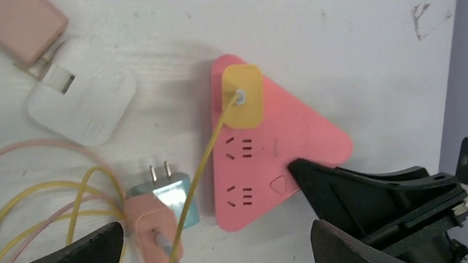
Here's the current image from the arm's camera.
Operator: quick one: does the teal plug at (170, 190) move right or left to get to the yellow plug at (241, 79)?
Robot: Right.
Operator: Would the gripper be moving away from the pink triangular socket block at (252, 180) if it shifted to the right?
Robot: No.
